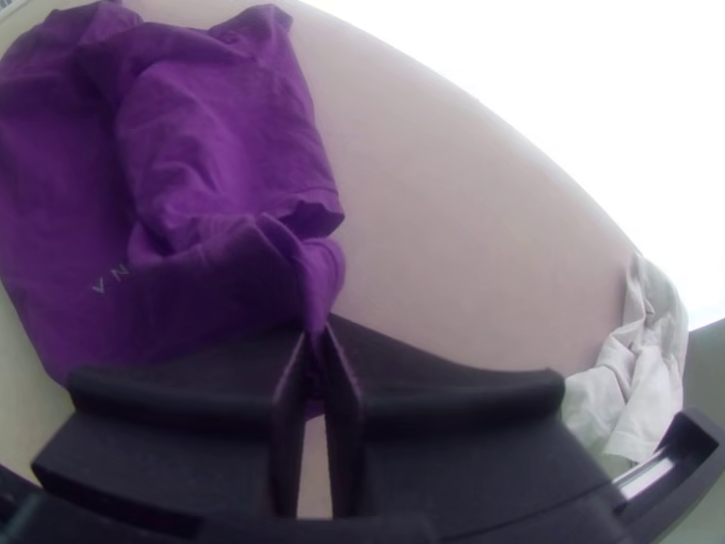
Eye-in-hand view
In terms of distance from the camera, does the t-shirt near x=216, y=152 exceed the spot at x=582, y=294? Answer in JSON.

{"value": false}

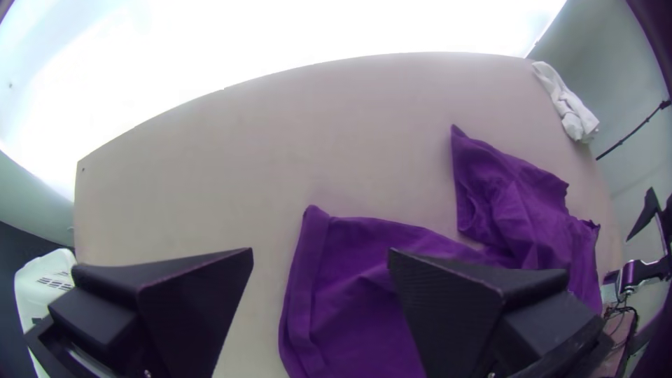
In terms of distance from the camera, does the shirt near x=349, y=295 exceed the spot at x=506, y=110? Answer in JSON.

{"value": false}

